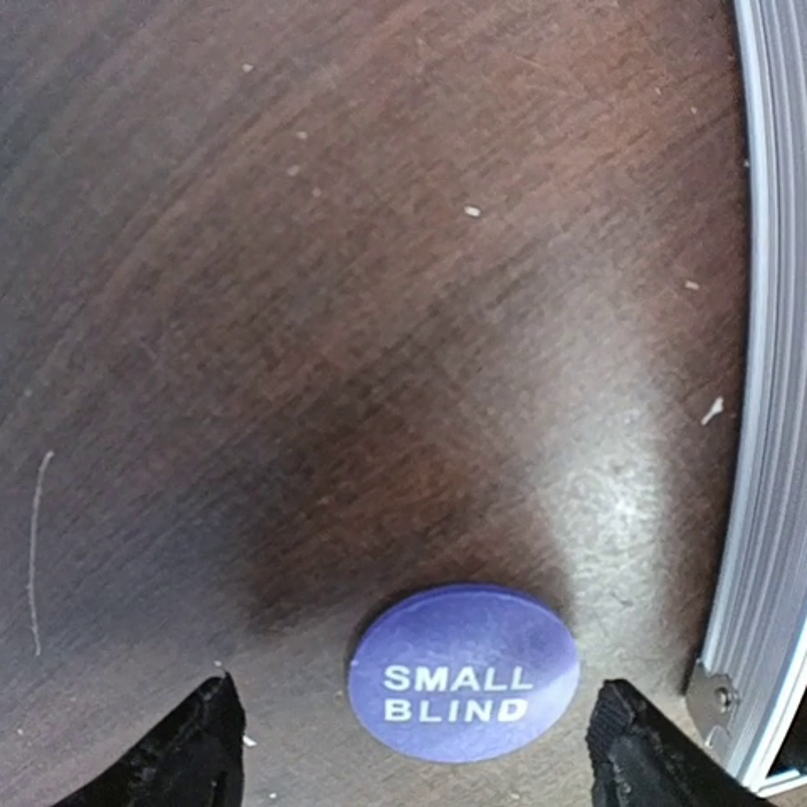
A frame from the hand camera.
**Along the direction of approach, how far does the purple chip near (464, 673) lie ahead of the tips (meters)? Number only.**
0.010

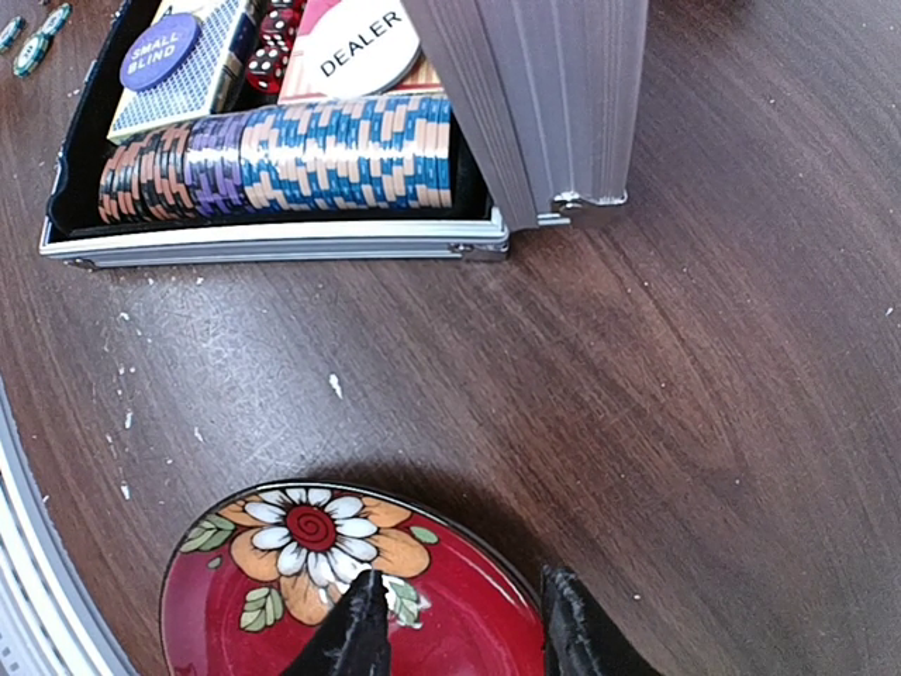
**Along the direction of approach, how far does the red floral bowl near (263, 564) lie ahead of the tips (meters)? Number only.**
0.043

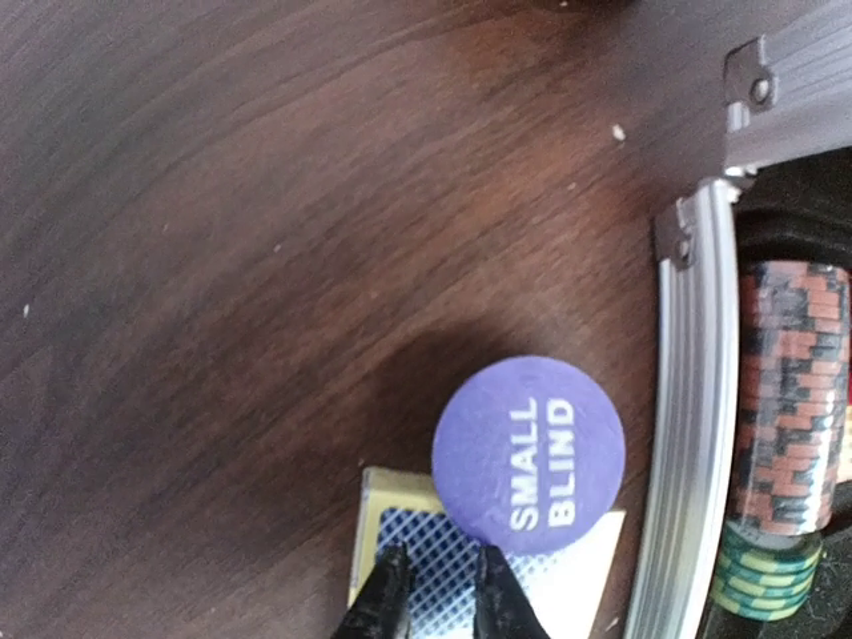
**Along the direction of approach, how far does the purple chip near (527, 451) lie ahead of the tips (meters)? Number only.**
0.008

